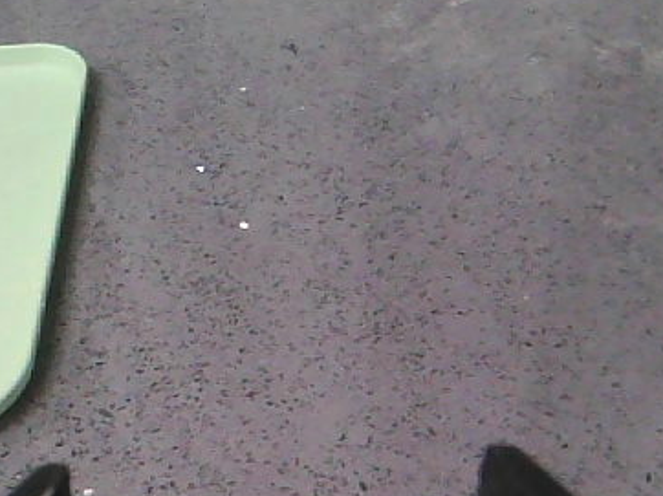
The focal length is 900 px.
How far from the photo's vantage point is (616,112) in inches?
17.89

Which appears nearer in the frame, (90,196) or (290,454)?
(290,454)

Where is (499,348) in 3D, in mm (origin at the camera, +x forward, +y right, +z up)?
(346, 63, -38)

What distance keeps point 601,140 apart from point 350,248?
13.8cm

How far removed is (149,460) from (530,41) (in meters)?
0.32

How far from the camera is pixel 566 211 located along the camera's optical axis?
1.320 ft

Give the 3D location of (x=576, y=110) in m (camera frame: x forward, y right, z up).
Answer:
(0.457, 0.119, 0.067)

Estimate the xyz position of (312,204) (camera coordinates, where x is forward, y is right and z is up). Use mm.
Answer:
(411, -9, 20)

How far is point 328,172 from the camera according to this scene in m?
0.43

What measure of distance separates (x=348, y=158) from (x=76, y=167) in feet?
0.44

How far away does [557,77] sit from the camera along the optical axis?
479mm

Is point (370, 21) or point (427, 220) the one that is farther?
point (370, 21)

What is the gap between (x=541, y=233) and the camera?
0.39 metres

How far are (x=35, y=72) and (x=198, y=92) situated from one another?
9.5cm

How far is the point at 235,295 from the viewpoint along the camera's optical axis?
37.0 cm

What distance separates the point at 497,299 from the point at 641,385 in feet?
0.20

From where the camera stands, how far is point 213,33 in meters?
0.53

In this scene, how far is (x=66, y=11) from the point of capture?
21.68 inches

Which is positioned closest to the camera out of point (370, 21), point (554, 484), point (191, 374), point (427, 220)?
point (554, 484)

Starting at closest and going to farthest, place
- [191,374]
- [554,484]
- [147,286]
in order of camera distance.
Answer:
[554,484]
[191,374]
[147,286]

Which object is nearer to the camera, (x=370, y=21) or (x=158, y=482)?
(x=158, y=482)

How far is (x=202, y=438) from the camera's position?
1.045 feet

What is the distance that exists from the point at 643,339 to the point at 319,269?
5.04 inches
